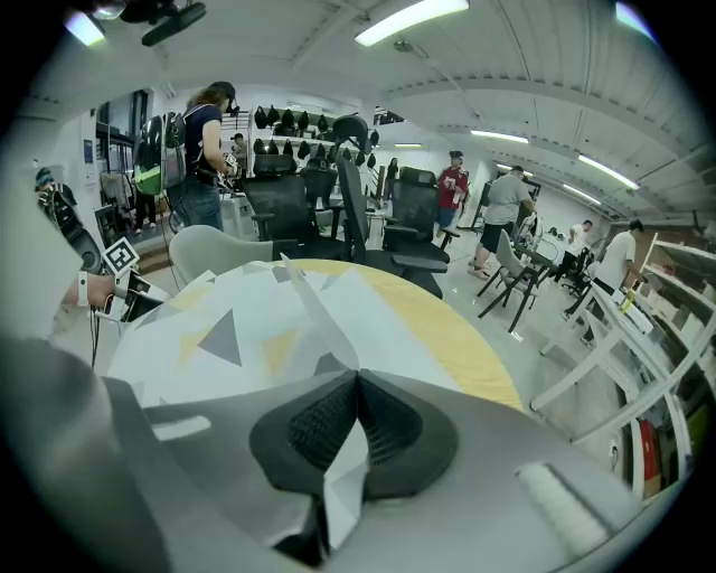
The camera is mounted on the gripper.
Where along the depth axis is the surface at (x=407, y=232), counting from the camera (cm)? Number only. 112.9
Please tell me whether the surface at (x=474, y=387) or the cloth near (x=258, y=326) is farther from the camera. cloth near (x=258, y=326)
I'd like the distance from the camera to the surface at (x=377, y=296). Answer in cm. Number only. 30.7
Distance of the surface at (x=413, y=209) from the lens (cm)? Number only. 150.1
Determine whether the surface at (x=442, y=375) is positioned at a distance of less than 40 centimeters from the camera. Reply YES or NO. YES
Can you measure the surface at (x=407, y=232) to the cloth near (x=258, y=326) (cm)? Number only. 112.4
